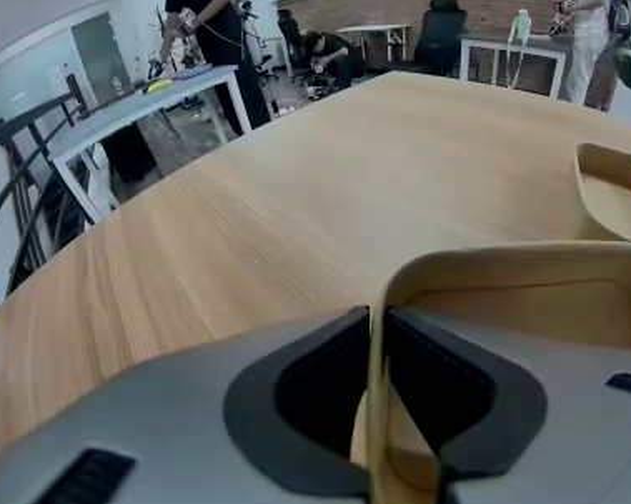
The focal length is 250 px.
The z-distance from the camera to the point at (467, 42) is 110.3 centimeters.
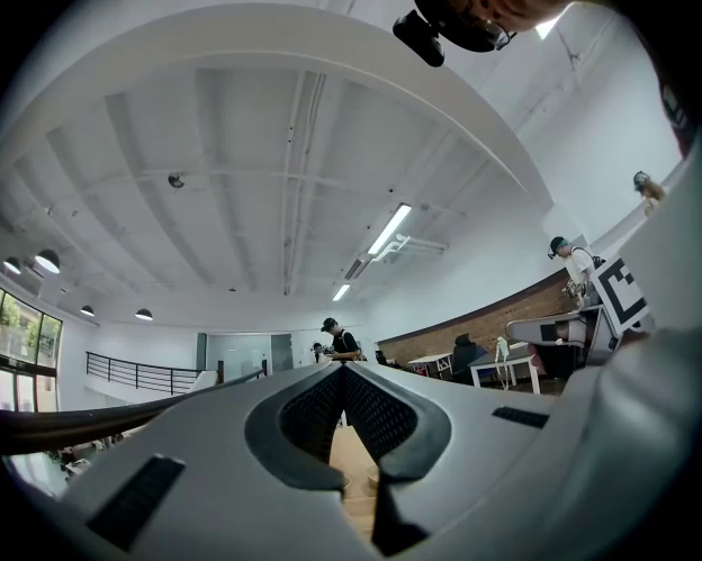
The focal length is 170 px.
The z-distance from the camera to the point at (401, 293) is 441.3 centimeters.
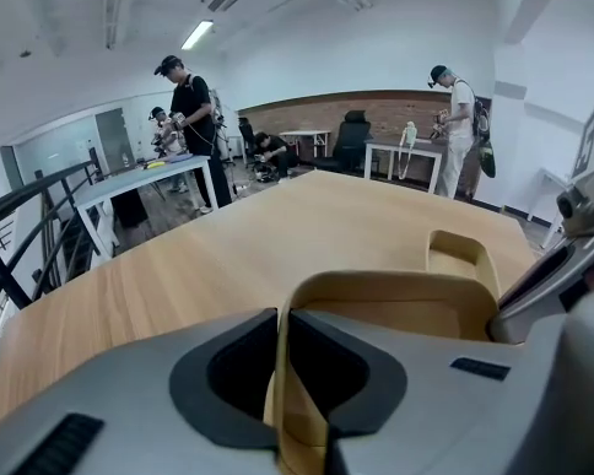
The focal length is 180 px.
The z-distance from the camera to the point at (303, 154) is 353.6 centimeters.
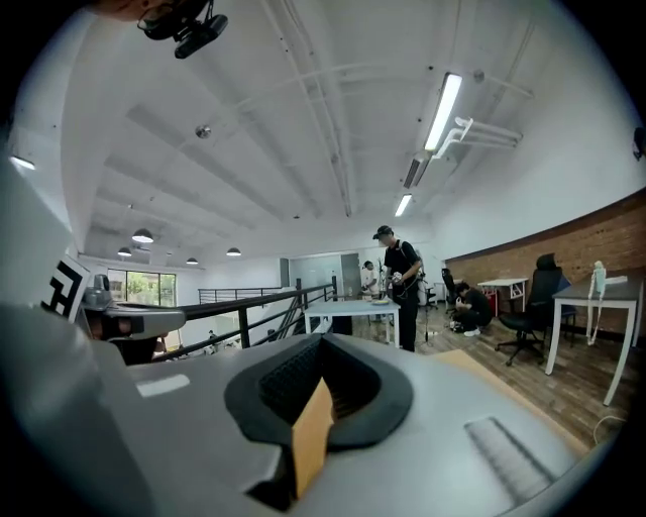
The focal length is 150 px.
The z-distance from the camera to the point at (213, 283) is 609.4 centimeters.
